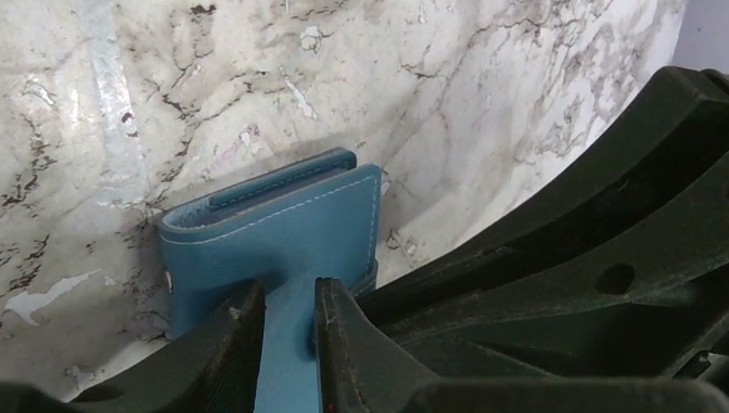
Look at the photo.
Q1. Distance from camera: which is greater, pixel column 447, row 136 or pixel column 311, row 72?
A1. Pixel column 447, row 136

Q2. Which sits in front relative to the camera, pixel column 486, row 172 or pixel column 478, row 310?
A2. Pixel column 478, row 310

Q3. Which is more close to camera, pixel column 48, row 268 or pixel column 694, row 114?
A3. Pixel column 48, row 268

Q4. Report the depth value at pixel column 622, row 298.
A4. Roughly 13.5 cm

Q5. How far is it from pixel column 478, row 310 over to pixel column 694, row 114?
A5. Roughly 7.3 cm

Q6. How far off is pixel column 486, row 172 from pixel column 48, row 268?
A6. Roughly 22.1 cm

